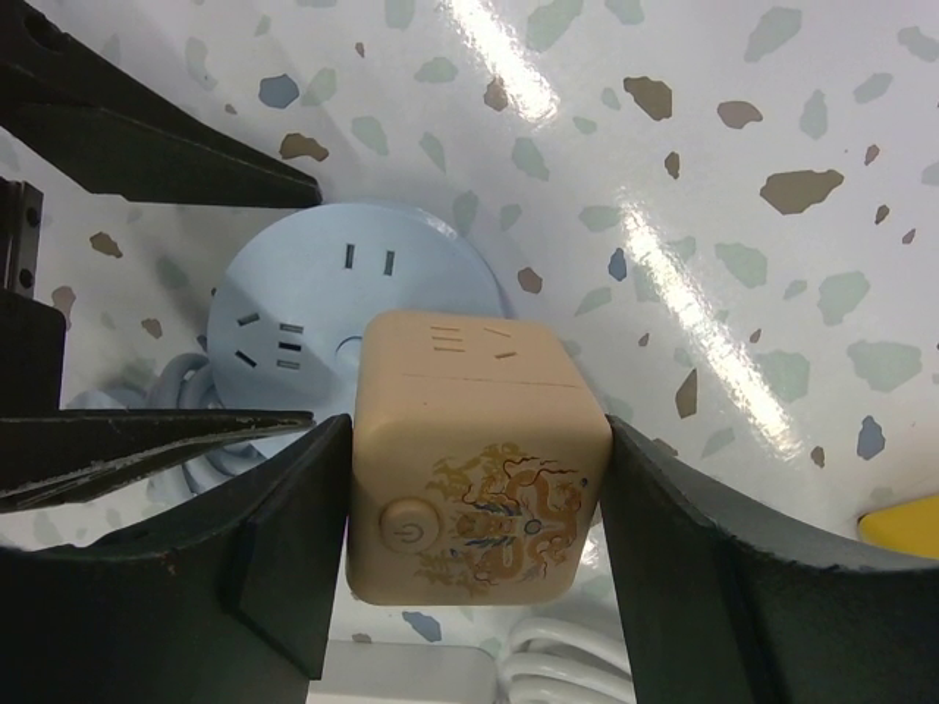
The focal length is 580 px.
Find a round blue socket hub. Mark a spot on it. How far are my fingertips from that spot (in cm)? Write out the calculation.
Where the fingertips would meet: at (475, 430), depth ≈ 14.9 cm
Round blue socket hub: at (298, 297), depth ≈ 18.7 cm
Ahead = object depth − fingertip depth = 18.7 − 14.9 = 3.8 cm
Right of the fingertips ≈ -5.8 cm
Down from the fingertips ≈ -3.9 cm
Distance = √(ahead² + right² + down²) = √(3.8² + (-5.8)² + (-3.9)²) = 8.0 cm
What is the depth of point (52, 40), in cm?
13.7
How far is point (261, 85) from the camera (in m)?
0.21
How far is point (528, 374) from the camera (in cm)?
13.6
